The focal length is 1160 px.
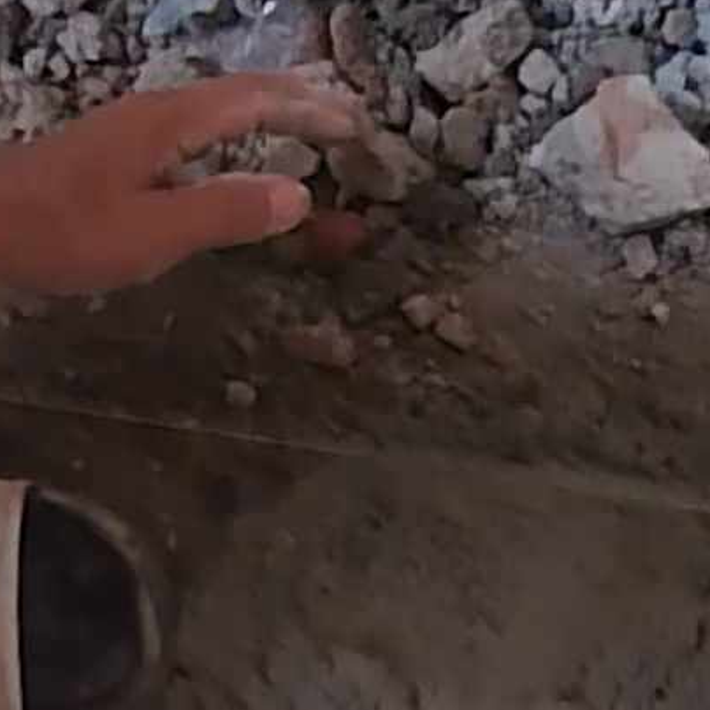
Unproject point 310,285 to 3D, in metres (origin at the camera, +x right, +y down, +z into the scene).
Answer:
(-0.019, -0.030, 0.507)

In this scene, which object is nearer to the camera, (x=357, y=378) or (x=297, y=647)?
(x=297, y=647)

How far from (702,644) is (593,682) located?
0.148 feet

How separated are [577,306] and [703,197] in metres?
0.069

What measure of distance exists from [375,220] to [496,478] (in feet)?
0.409

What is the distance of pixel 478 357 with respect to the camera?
48.8 centimetres

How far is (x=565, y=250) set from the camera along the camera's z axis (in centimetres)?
49.4

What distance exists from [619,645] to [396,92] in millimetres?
250

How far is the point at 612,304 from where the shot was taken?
48.6 centimetres

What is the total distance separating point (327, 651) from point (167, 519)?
0.323 feet

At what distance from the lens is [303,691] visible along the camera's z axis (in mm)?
434

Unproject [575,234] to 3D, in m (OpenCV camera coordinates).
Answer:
(0.095, -0.051, 0.494)

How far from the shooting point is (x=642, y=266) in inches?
19.01

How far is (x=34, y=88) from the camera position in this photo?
539 millimetres

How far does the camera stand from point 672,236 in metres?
0.479

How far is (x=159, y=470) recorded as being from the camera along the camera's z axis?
0.500 m

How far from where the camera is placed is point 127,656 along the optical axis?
0.464 m

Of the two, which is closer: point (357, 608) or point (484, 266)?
point (357, 608)

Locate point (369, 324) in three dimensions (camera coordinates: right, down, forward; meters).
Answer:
(0.007, -0.013, 0.496)

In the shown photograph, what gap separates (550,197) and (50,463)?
0.244 metres

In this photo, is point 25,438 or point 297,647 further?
point 25,438
